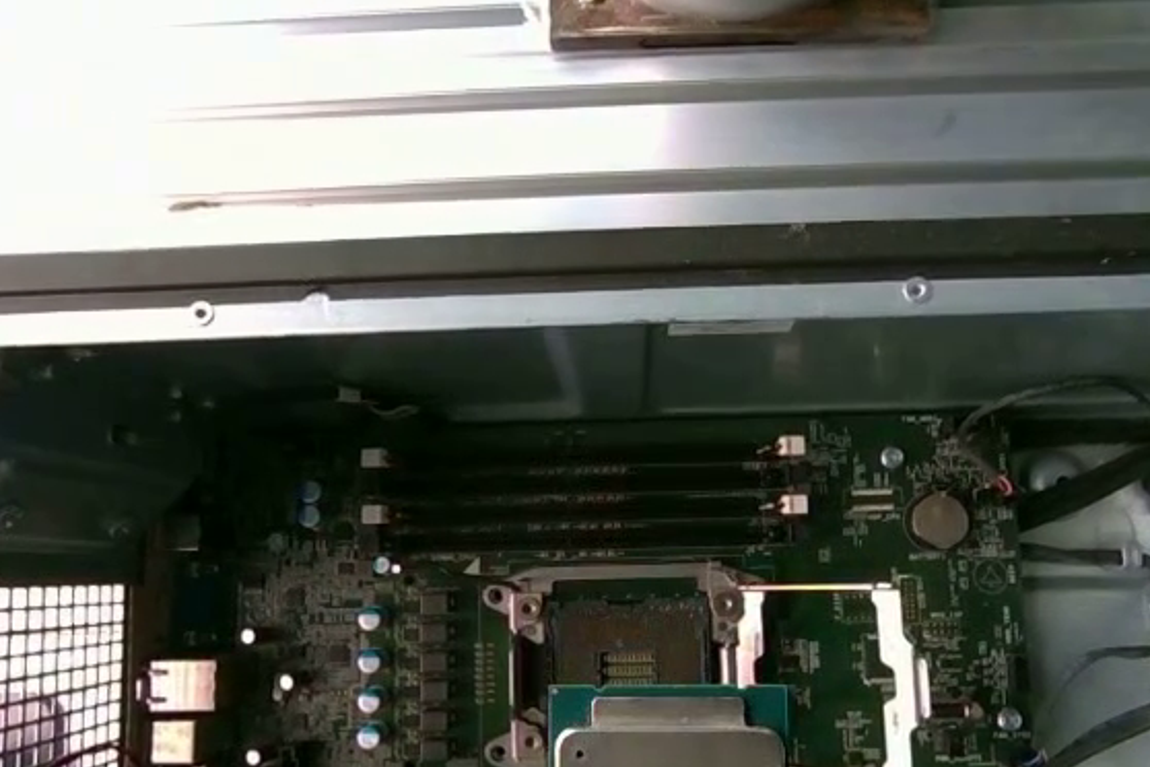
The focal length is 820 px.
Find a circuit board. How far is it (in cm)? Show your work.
Location: (378, 539)
Endpoints: (241, 666), (1022, 661)
Span in pixels = √((1022 - 241)² + (666 - 661)²) = 781 px
Actual span ≈ 28.0 cm
Depth = focal length · actual span / span in pixels = 820 · 28.0 / 781 = 29.4 cm
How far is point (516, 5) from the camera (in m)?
0.347
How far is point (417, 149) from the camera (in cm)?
34.0
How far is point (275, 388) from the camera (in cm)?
25.2
